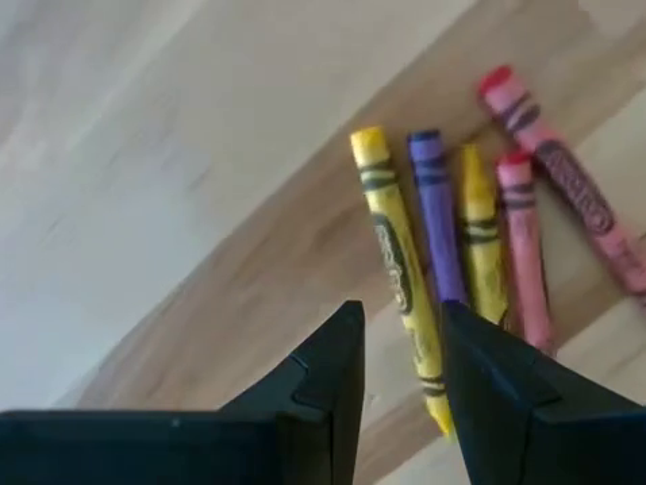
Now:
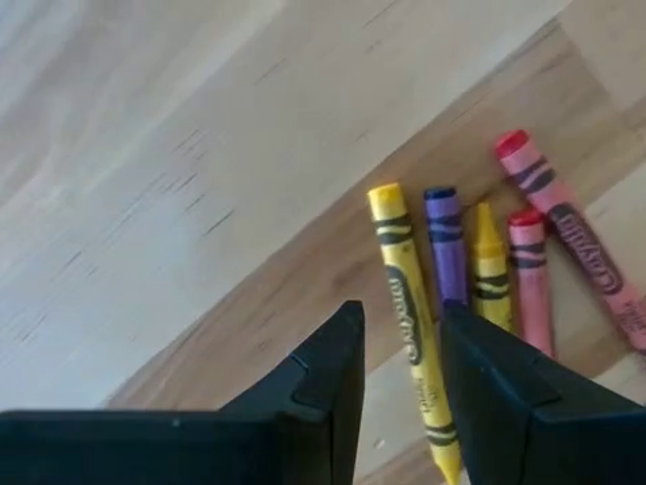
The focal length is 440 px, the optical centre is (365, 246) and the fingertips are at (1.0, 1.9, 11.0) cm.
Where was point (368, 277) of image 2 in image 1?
[355, 227]
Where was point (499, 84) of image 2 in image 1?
[480, 20]
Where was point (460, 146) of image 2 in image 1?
[442, 85]
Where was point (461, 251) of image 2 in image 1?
[448, 195]
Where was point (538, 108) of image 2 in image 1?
[522, 42]
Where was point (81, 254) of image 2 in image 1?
[64, 216]
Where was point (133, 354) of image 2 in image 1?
[118, 321]
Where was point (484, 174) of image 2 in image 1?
[468, 114]
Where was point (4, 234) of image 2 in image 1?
out of view
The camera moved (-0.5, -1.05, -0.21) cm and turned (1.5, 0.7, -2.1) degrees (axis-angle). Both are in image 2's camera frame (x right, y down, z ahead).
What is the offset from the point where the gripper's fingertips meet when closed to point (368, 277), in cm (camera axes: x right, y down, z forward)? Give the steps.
In image 1: (355, 227)
Lens distortion: small
Corrected for the turn = (355, 227) rotated by (-1.5, -0.7, 2.1) degrees = (350, 238)
Disparity in y = 238 - 277 = -39 px
Pixels from centre = 238 - 246 = -8 px
Depth = (focal length · move down - pixels from centre · move ahead) / disparity = (440 · (-1.05) - (-8) · (-0.21)) / (-39) = (-462 - 1.68) / (-39) = -463.68 / (-39) = 11.9 cm
Right of the camera = (x - centre x) · depth / focal length = (368 - 365) · 11.9 / 440 = 0.1 cm
Down from the camera = (y - centre y) · depth / focal length = (277 - 246) · 11.9 / 440 = 0.8 cm
From the fingertips = (right, down, depth) - fingertips = (0.1, 0.8, 11.9) - (1.0, 1.9, 11.0) = (-0.9, -1.1, 0.9) cm
Would closing now pinch that exact spot? maybe
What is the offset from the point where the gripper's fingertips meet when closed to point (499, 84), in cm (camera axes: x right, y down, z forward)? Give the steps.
In image 1: (480, 20)
Lens distortion: small
Corrected for the turn = (480, 20) rotated by (-1.5, -0.7, 2.1) degrees = (481, 39)
Disparity in y = 39 - 84 = -45 px
Pixels from centre = 39 - 246 = -207 px
Depth = (focal length · move down - pixels from centre · move ahead) / disparity = (440 · (-1.05) - (-207) · (-0.21)) / (-45) = (-462 - 43.47) / (-45) = -505.47 / (-45) = 11.2 cm
Right of the camera = (x - centre x) · depth / focal length = (499 - 365) · 11.2 / 440 = 3.4 cm
Down from the camera = (y - centre y) · depth / focal length = (84 - 246) · 11.2 / 440 = -4.1 cm
From the fingertips = (right, down, depth) - fingertips = (3.4, -4.1, 11.2) - (1.0, 1.9, 11.0) = (2.4, -6.0, 0.2) cm
Would closing now pinch that exact spot? no
